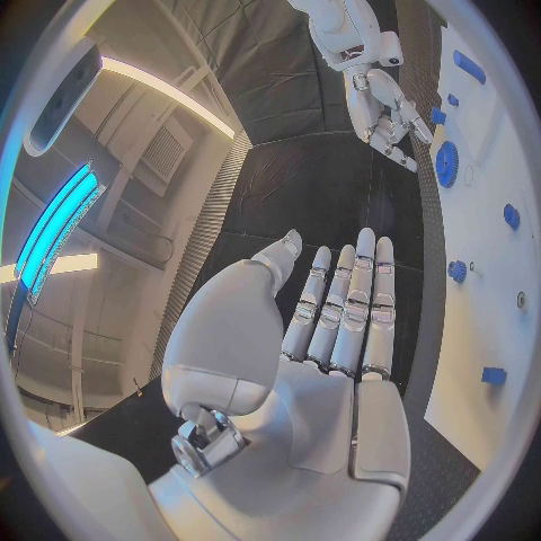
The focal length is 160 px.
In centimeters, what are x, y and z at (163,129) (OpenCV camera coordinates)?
(-140.9, -148.6, 136.1)

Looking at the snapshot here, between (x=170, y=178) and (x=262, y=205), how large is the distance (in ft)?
5.231

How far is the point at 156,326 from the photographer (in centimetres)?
156.7

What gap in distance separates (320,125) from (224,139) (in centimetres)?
118.8

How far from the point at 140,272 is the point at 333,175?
2158mm

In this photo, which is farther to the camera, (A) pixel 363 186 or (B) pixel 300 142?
(B) pixel 300 142

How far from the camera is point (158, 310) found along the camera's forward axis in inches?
63.08

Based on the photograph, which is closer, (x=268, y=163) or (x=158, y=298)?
(x=268, y=163)

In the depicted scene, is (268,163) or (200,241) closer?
(268,163)

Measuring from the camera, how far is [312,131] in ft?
3.013

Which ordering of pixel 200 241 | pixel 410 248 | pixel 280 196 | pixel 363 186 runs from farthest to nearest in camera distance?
pixel 200 241 → pixel 280 196 → pixel 363 186 → pixel 410 248

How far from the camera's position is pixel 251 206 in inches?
38.30

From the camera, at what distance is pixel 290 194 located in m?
0.853

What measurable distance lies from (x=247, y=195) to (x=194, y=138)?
4.955ft

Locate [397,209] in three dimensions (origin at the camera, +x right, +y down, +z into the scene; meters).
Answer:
(0.595, -0.241, 0.567)

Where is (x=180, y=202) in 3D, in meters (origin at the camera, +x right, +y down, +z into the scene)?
(-1.162, -0.708, 1.671)

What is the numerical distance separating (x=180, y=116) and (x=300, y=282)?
2.292 meters

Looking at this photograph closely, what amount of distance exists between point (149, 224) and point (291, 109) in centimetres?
174.3

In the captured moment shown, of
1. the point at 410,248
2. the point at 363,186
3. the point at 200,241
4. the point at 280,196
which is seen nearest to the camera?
the point at 410,248

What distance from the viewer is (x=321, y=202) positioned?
2.468ft

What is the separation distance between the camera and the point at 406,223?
536mm

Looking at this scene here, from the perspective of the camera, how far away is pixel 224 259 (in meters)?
0.965

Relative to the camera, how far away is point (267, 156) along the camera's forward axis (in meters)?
1.038
